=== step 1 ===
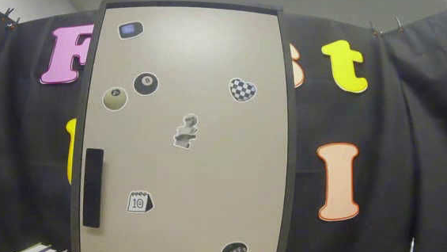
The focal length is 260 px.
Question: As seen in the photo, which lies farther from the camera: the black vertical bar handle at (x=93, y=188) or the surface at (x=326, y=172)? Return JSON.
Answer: {"estimate": "surface at (x=326, y=172)"}

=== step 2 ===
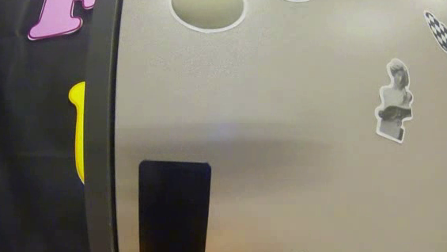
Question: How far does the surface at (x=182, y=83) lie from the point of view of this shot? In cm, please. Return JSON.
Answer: {"estimate_cm": 13.7}

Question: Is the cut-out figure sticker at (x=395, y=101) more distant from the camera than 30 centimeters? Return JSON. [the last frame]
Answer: {"estimate": false}

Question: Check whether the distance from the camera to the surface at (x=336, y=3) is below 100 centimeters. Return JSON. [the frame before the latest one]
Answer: {"estimate": false}

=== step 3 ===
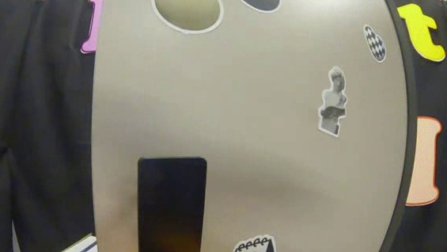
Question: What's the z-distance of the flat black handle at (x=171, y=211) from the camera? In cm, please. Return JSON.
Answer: {"estimate_cm": 10.9}

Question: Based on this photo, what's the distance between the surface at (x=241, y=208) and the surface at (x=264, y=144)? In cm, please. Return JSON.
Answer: {"estimate_cm": 4.8}

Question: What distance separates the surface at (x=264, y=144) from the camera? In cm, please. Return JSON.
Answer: {"estimate_cm": 15.8}

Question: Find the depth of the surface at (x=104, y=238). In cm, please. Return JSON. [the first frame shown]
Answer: {"estimate_cm": 36.5}

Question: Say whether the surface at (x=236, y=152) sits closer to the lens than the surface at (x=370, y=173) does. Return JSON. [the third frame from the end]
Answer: {"estimate": true}

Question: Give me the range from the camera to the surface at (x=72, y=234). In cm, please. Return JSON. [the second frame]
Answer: {"estimate_cm": 48.9}

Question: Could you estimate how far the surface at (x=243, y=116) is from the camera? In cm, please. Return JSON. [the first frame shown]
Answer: {"estimate_cm": 43.1}

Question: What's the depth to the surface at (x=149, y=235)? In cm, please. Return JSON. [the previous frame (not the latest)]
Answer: {"estimate_cm": 10.0}

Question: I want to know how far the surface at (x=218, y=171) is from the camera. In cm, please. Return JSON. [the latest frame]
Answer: {"estimate_cm": 14.5}

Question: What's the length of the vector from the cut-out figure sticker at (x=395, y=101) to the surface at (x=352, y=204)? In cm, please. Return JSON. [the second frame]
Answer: {"estimate_cm": 8.3}

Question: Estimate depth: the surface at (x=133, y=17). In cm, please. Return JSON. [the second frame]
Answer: {"estimate_cm": 13.7}

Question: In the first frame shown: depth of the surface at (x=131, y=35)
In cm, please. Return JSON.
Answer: {"estimate_cm": 44.6}

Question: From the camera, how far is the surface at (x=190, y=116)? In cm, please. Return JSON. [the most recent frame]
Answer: {"estimate_cm": 14.1}

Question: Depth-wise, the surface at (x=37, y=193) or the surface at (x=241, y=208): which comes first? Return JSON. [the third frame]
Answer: {"estimate": "surface at (x=241, y=208)"}

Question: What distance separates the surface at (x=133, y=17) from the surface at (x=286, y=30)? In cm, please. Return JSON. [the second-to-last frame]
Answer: {"estimate_cm": 9.1}

